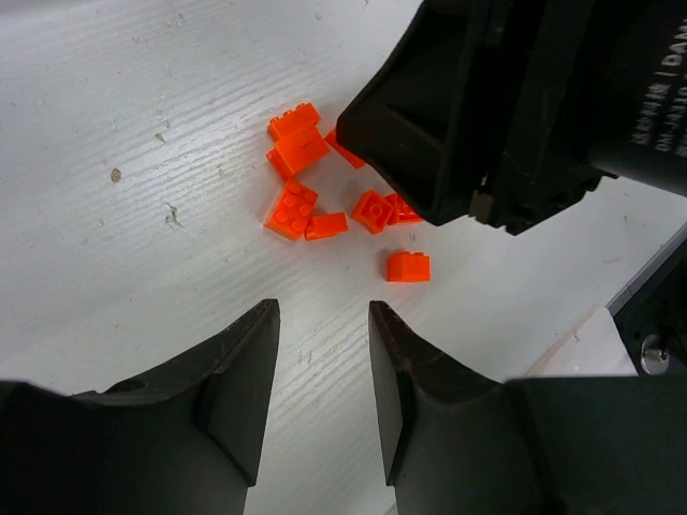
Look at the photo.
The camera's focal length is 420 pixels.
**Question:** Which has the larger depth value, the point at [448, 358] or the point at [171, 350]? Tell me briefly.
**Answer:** The point at [171, 350], I'd say.

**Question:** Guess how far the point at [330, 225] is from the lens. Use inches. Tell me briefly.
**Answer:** Roughly 7.6 inches from the viewpoint.

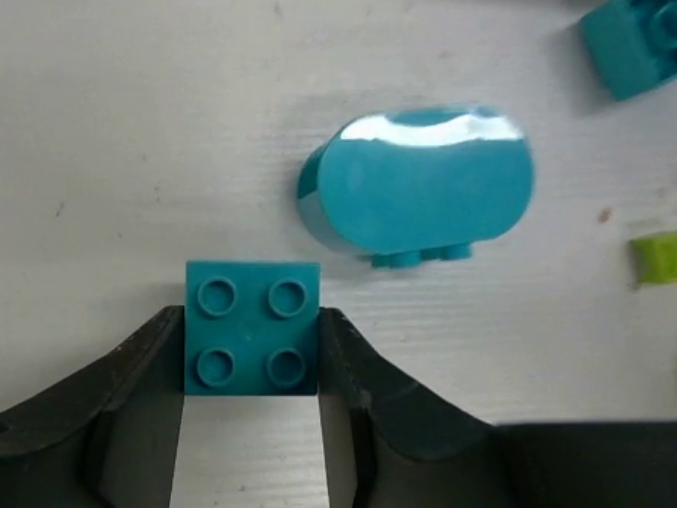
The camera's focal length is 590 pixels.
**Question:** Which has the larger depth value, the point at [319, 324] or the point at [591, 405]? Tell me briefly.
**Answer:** The point at [591, 405], I'd say.

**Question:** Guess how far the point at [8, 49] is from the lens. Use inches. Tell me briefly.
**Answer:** Roughly 6.5 inches from the viewpoint.

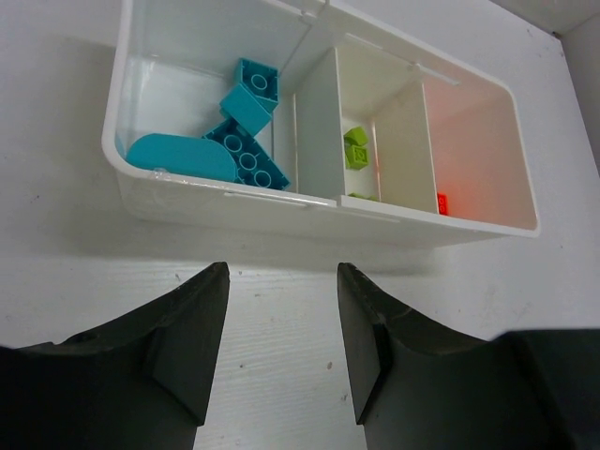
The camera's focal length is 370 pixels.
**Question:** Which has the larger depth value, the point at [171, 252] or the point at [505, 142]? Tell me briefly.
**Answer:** The point at [505, 142], I'd say.

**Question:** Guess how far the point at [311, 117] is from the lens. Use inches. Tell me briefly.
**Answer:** Roughly 11.2 inches from the viewpoint.

